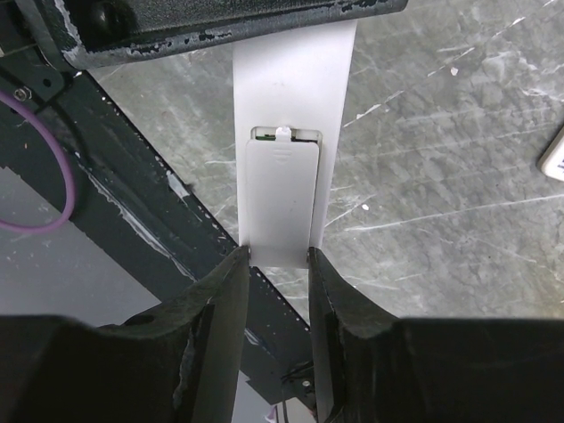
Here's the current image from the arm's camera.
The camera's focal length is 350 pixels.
estimated depth of the spot at (122, 102) (centimetres): 30.1
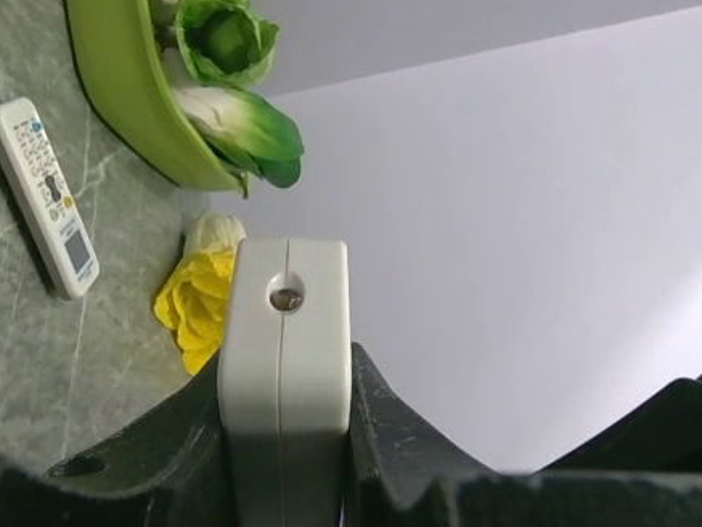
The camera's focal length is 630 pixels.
estimated depth of the spot at (579, 293) (centimetres): 91.0
